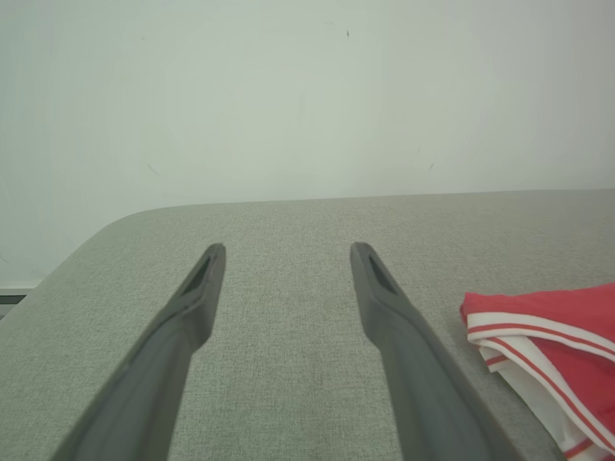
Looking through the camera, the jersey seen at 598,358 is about 20.7 centimeters away.
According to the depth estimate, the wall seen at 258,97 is 61.0 centimeters from the camera.
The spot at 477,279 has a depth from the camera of 30.6 centimeters.
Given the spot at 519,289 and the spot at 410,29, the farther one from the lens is the spot at 410,29.
